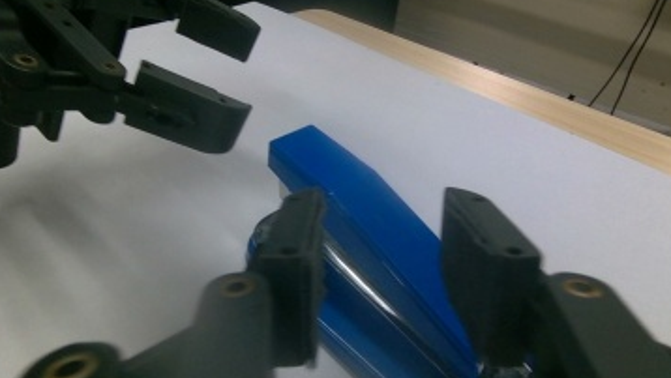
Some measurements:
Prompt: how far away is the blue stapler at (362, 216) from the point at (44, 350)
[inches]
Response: 5.2 inches

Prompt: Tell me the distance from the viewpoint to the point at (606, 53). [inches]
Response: 44.8 inches

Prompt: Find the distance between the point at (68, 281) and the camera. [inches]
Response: 7.1 inches

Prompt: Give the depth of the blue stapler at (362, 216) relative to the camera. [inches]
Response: 5.6 inches

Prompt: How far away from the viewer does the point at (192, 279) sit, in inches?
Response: 7.2 inches

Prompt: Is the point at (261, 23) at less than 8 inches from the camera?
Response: no

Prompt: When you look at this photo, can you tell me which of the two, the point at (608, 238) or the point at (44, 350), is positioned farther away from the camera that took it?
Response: the point at (608, 238)

